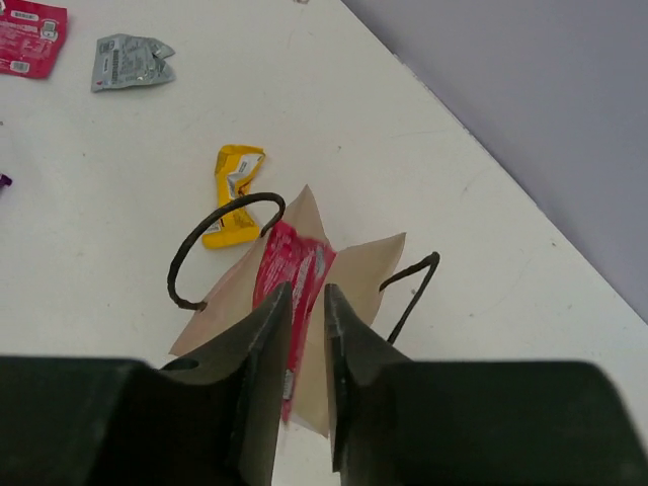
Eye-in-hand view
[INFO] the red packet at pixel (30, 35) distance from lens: 20 in.
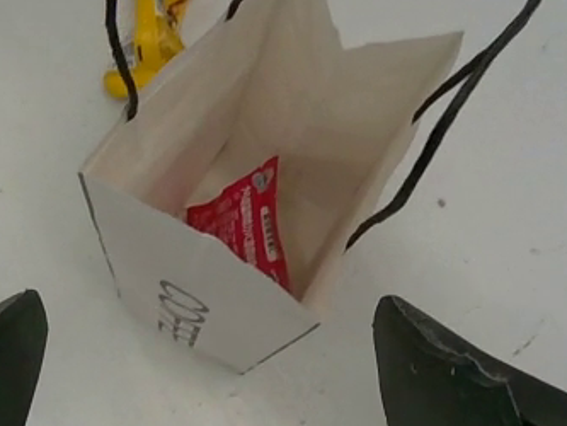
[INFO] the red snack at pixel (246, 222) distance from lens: 15 in.
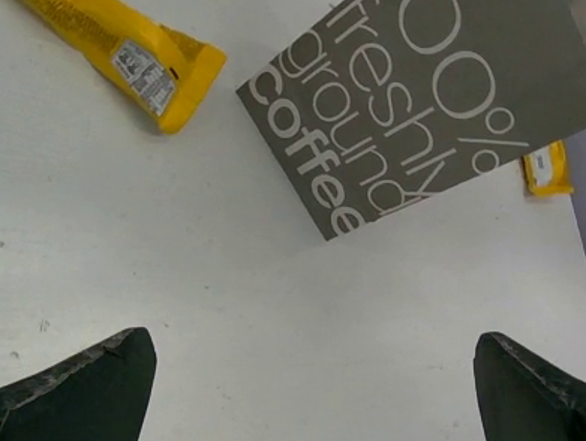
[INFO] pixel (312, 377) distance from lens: 15 in.
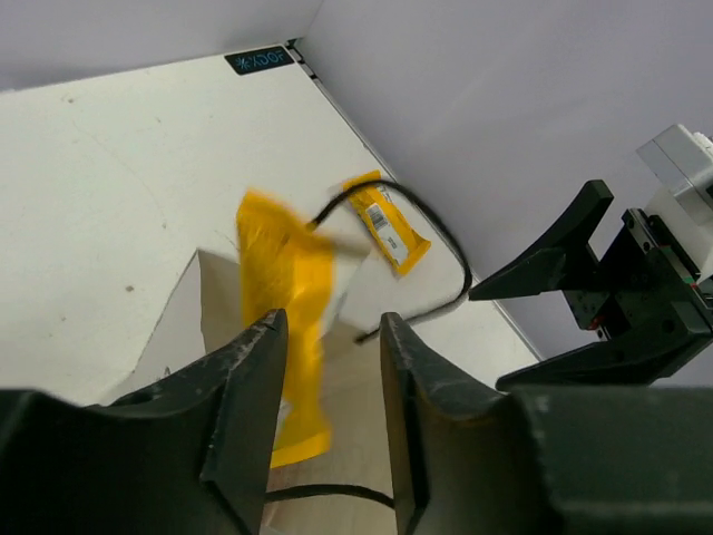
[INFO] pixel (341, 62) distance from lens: 26 in.
